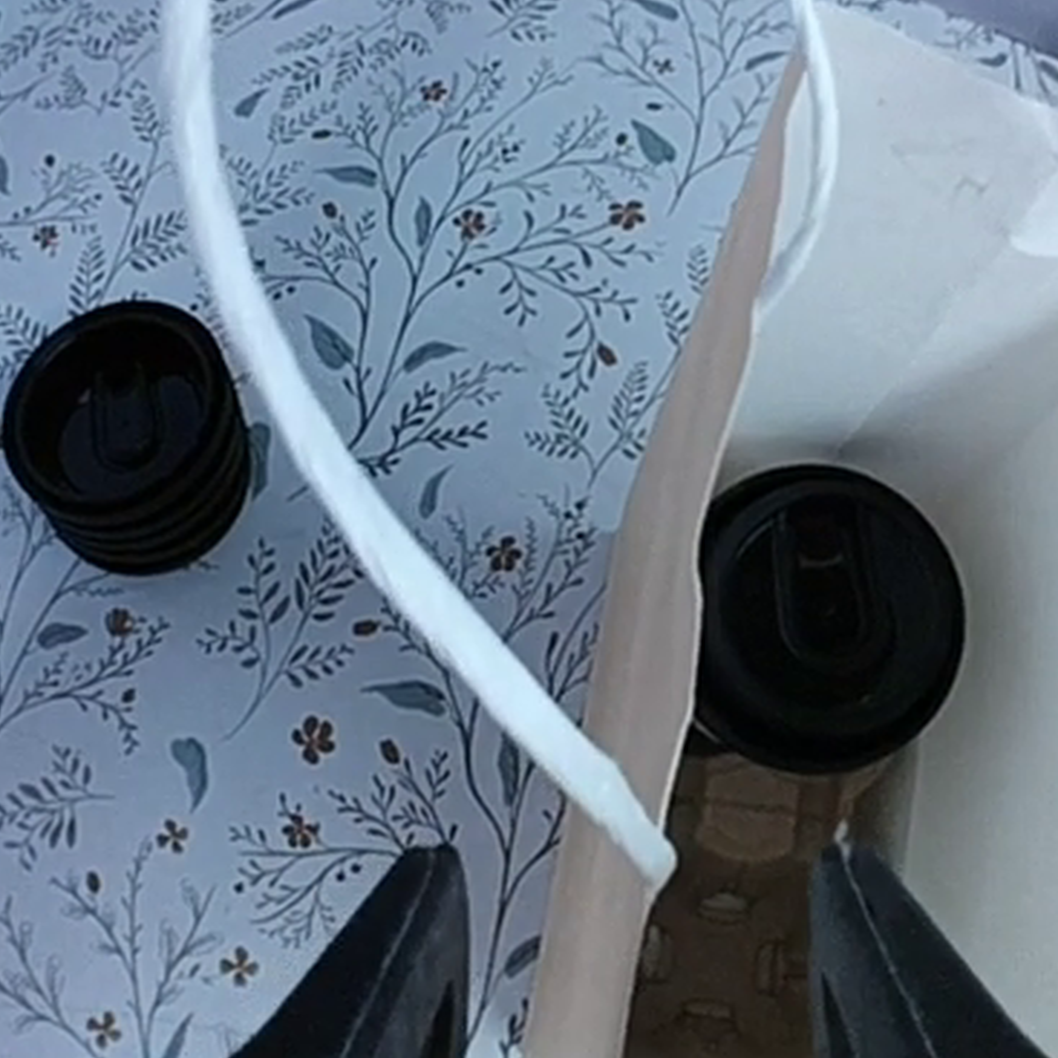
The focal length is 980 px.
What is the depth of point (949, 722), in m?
0.293
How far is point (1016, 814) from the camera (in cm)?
25.0
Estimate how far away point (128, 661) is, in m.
0.341
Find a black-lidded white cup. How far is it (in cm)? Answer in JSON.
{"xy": [828, 615], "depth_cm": 26.1}
